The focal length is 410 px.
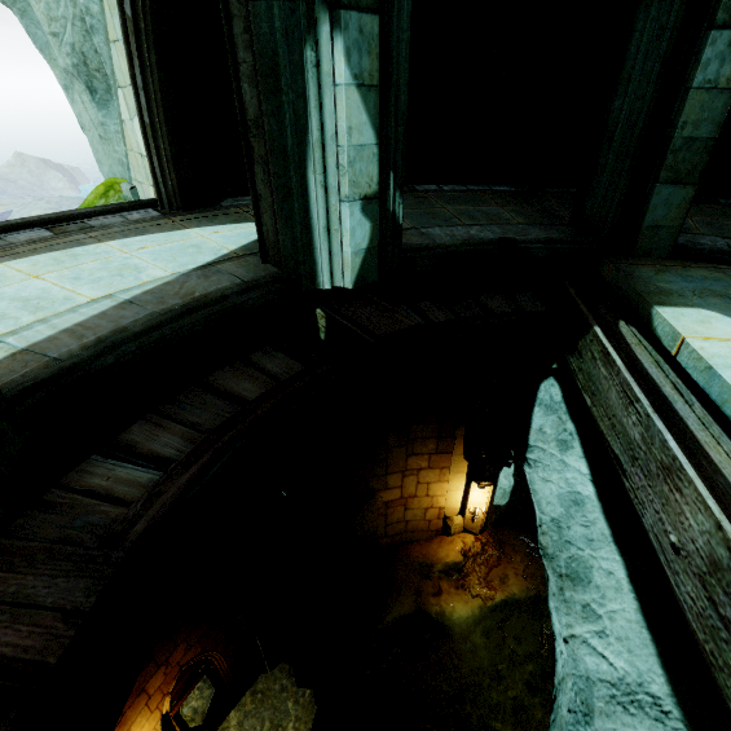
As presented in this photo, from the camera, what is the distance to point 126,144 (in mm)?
6411

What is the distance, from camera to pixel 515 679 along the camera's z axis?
1042 cm

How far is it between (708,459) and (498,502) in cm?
1083

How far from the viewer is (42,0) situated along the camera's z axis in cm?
625

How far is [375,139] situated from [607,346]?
248 cm

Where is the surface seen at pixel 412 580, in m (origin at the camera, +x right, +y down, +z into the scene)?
(1.34, 6.06, 11.48)

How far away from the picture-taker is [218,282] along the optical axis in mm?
3785

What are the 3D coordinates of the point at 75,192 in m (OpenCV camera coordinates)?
(-52.74, -31.57, 78.91)

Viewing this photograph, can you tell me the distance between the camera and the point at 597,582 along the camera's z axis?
10.9ft

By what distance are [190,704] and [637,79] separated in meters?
16.2

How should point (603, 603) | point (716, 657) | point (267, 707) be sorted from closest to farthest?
point (716, 657) → point (603, 603) → point (267, 707)

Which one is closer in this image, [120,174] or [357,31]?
[357,31]

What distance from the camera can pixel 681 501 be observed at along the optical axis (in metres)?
2.21

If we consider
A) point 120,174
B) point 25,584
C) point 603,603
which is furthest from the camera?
point 120,174

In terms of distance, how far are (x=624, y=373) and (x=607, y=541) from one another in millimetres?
1615

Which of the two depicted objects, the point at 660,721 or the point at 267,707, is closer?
the point at 660,721

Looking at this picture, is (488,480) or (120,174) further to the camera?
(488,480)

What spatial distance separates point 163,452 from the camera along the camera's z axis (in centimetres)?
278

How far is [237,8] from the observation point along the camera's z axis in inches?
121

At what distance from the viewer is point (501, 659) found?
10.7 m

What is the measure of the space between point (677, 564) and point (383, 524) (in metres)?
9.70

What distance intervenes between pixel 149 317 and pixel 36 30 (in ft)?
26.2

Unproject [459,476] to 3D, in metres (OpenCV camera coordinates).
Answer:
(2.44, 2.86, 10.43)
